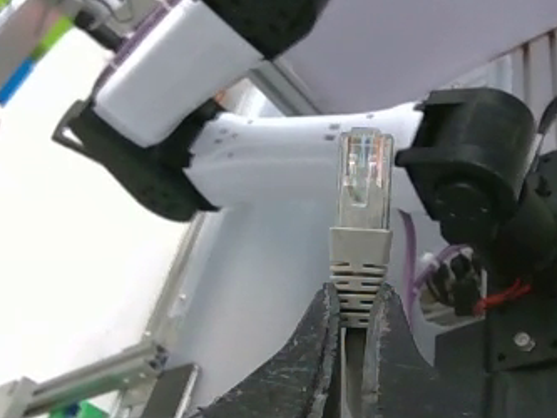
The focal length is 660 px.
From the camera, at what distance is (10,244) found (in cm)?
163.6

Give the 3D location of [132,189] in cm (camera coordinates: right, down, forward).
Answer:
(-11.4, -1.5, 54.9)

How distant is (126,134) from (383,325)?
0.421m

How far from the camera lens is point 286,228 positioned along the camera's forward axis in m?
0.792

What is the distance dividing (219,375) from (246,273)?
5.65 inches

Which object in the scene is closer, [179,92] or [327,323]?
[327,323]

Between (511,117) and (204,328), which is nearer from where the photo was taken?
(511,117)

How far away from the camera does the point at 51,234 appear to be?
1494 millimetres

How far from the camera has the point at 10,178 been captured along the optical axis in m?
1.994

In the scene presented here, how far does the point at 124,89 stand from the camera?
18.86 inches

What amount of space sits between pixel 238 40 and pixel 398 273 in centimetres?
28.8

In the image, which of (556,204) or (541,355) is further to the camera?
(556,204)

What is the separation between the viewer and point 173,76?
1.449 ft

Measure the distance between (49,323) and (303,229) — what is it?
0.620 m

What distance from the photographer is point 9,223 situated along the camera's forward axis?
68.83 inches

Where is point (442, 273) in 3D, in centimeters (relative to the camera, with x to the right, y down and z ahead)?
(13.4, 5.3, 52.7)

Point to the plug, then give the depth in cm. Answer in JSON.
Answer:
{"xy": [365, 186], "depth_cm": 14.2}

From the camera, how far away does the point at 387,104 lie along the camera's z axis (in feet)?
2.573
